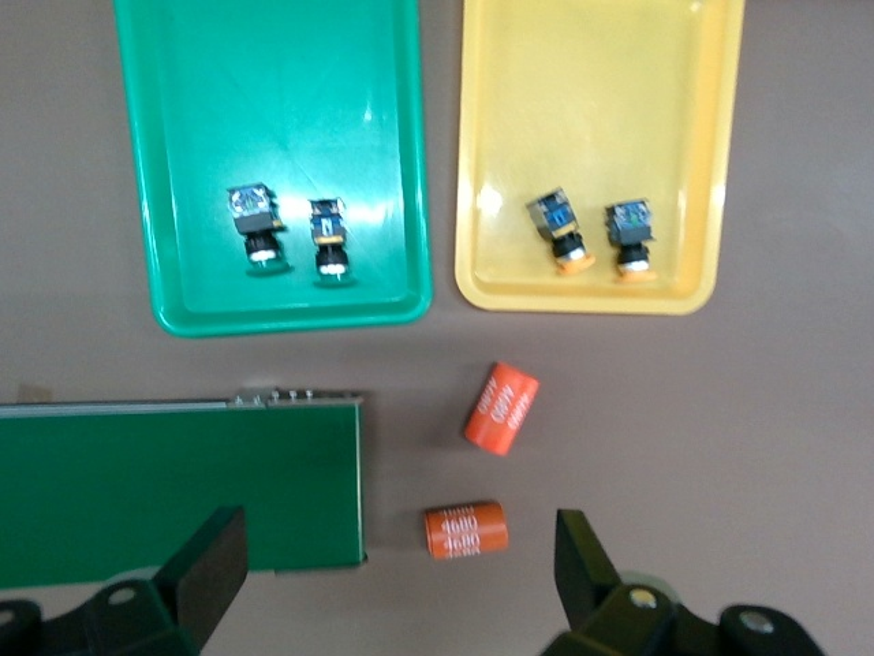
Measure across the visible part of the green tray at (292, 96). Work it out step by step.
Actual size ≈ 24.9 cm
Opposite edges: (137, 169), (422, 155)
Size in the image = √((422 - 137)² + (169 - 155)²) = 285 px
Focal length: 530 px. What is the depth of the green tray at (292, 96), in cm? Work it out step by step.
Distance = focal length · actual size / size in the image = 530 · 24.9 / 285 = 46.3 cm
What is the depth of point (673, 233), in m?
0.543
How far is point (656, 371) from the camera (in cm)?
56.0
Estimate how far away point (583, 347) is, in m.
0.548
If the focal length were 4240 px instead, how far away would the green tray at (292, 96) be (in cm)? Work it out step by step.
Distance = focal length · actual size / size in the image = 4240 · 24.9 / 285 = 370.4 cm
